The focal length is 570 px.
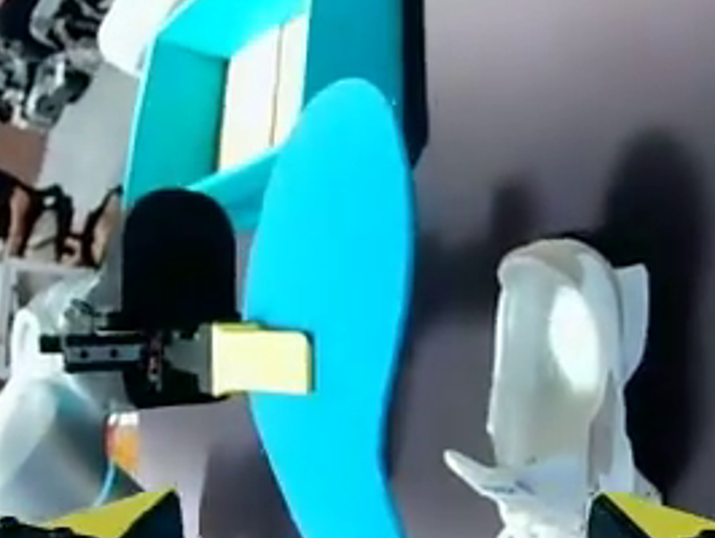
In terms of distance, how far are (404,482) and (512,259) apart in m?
0.276

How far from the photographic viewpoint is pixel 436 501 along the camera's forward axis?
478mm

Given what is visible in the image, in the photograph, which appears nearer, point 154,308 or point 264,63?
point 154,308

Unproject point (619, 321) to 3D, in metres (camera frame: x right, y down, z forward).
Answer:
(0.169, 0.033, 0.337)

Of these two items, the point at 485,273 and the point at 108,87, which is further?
the point at 108,87

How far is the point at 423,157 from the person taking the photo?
54.8 cm

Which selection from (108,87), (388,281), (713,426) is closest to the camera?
(388,281)

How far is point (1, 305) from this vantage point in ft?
7.216

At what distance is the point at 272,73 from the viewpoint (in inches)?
29.34

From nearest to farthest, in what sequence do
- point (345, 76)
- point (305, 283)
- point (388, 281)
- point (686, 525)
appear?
1. point (686, 525)
2. point (388, 281)
3. point (305, 283)
4. point (345, 76)

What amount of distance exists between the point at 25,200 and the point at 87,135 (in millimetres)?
1359

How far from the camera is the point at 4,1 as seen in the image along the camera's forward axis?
2.903 m

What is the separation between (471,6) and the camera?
1.743 feet

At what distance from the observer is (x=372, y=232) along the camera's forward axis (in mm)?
189

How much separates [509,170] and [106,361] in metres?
0.367

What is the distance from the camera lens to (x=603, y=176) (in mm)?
416

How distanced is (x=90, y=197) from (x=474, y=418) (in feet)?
11.502

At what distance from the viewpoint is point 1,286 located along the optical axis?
7.254 ft

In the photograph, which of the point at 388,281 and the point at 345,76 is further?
the point at 345,76

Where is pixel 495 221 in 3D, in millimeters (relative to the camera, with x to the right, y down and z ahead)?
(120, -41, 482)

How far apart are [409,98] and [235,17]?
31.9 cm

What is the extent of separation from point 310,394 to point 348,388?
0.019m

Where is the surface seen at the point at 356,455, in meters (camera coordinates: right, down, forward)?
(-0.001, 0.064, 0.187)
